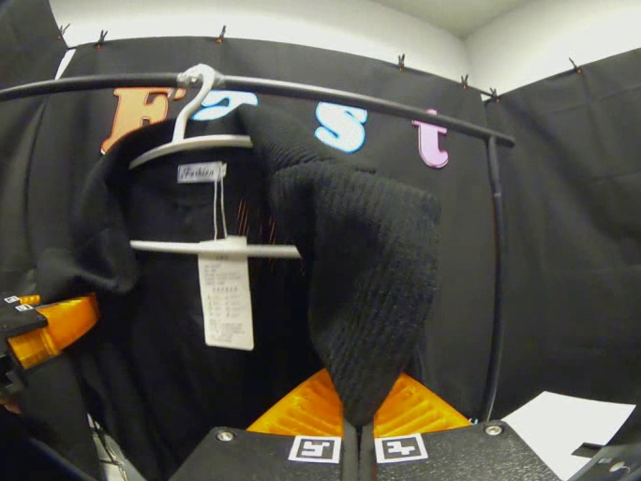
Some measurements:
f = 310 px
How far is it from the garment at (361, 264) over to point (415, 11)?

335.2 cm

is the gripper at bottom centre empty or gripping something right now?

It's gripping a bit of black knit fabric.

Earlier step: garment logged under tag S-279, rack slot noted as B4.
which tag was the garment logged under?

S-279

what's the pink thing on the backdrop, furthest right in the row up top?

a letter t

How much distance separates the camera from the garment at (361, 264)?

12.0 cm

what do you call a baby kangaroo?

a joey

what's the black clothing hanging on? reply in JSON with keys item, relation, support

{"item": "black clothing", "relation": "on", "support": "white hanger"}

